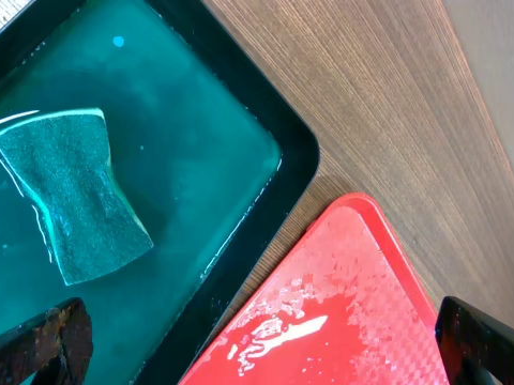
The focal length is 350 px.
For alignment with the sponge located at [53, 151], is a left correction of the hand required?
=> Yes
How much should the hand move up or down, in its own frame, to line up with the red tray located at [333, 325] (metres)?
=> Down by 0.195 metres
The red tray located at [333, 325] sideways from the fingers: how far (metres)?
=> Right by 0.068 metres
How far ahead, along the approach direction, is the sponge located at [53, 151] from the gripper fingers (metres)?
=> 0.097 metres
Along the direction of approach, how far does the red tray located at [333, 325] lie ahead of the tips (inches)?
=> 7.0 inches
